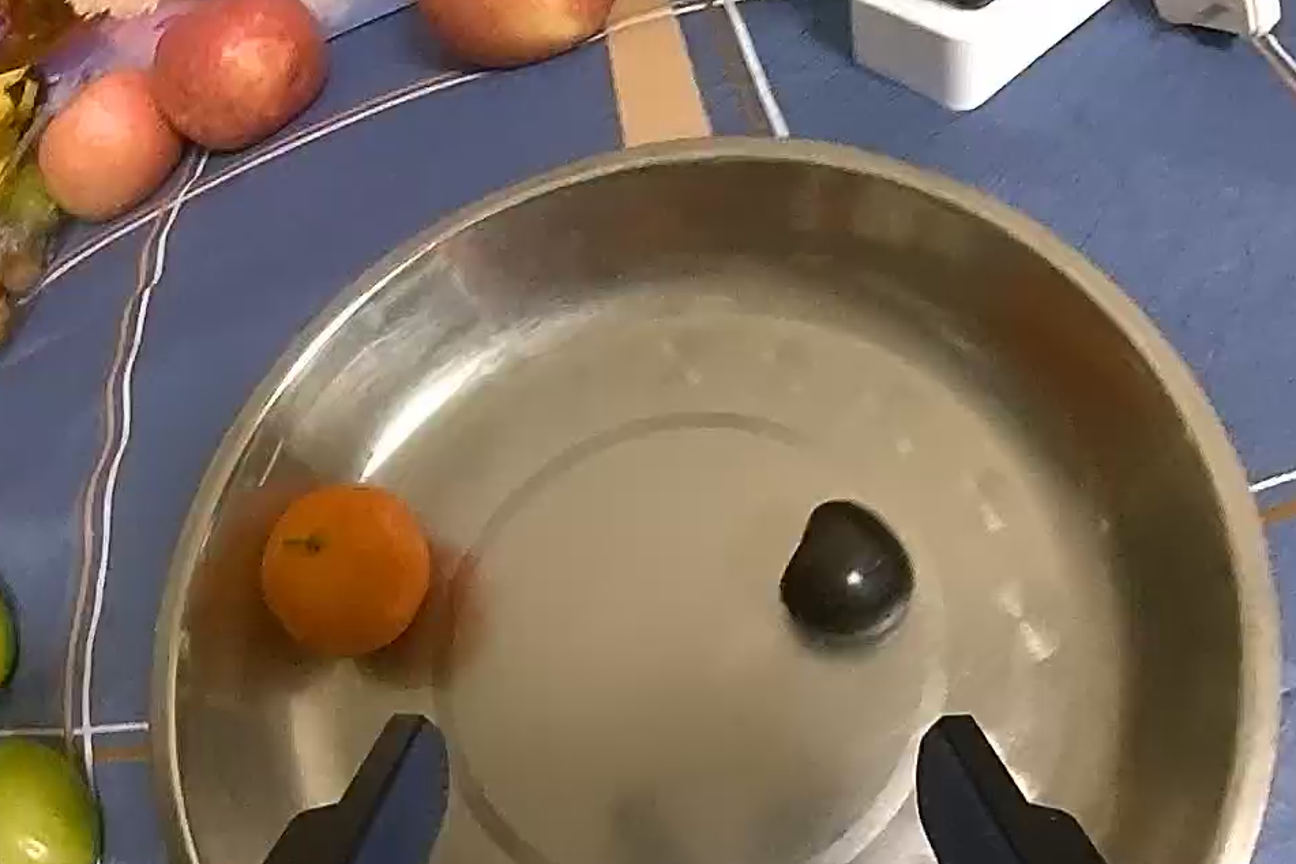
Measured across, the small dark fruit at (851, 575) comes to 24 millimeters.
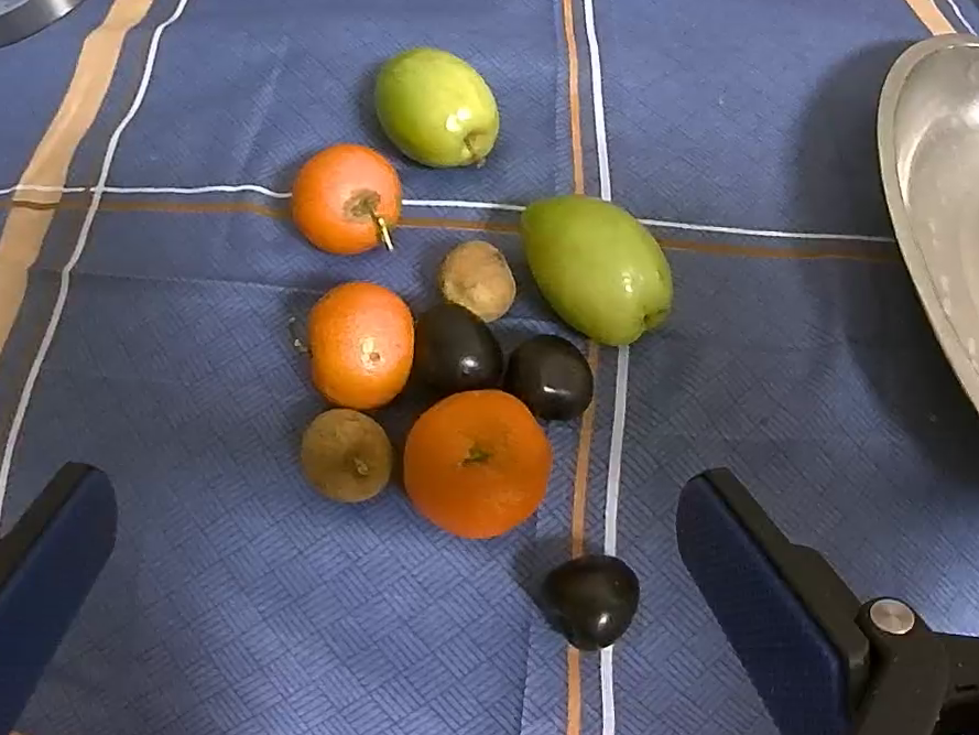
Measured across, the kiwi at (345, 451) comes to 25 millimeters.
